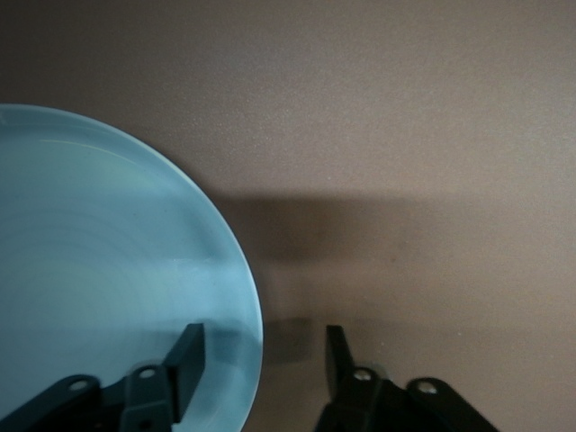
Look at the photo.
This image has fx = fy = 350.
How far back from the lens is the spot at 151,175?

Estimated at 5.8 inches.

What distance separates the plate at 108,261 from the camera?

The camera is 6.0 inches from the plate at 108,261.

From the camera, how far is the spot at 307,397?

Depth: 6.5 inches.

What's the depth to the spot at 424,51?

The depth is 5.7 inches.

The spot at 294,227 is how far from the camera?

I'd say 6.1 inches.

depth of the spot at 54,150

5.7 inches or so.

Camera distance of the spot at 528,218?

Somewhere near 6.1 inches.

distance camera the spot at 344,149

Somewhere near 5.9 inches.

